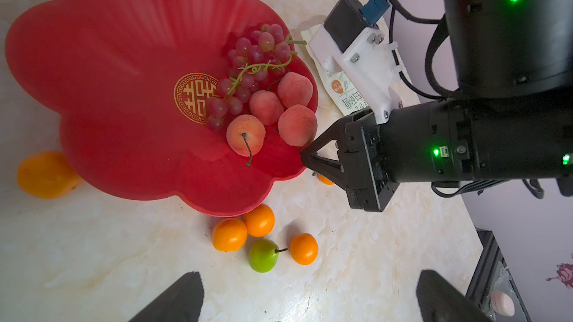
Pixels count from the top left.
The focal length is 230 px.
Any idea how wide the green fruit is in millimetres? 29 millimeters.
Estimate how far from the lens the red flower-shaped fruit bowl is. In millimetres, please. 226 millimeters.
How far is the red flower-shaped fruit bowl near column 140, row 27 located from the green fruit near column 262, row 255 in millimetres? 245 millimeters.
